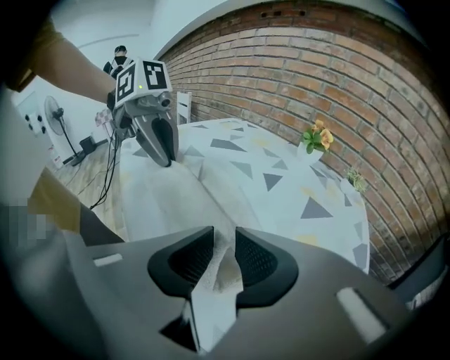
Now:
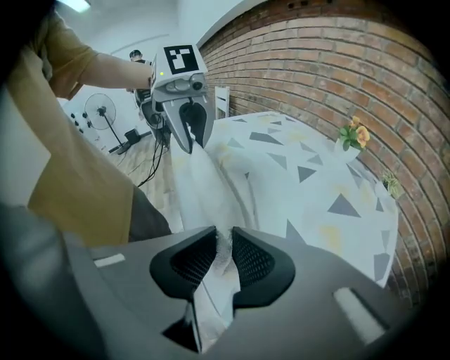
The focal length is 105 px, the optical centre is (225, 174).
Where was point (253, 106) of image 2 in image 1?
[215, 113]
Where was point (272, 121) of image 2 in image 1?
[234, 127]
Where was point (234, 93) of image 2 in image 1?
[196, 99]
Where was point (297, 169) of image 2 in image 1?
[263, 177]
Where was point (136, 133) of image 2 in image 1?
[92, 142]
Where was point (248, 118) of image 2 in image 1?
[209, 124]
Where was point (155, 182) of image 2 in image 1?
[112, 197]
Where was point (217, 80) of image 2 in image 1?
[180, 85]
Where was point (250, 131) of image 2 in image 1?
[212, 138]
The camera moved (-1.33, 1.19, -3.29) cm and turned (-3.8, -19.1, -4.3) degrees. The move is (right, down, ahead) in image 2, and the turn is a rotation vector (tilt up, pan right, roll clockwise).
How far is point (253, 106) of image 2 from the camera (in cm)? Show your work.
Same point in image 1: (215, 113)
Lens distortion: too large to triangulate
Depth by eye ≈ 70.8 cm
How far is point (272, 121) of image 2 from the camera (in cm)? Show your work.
Same point in image 1: (234, 127)
Lens distortion: too large to triangulate
Depth by eye ≈ 44.9 cm
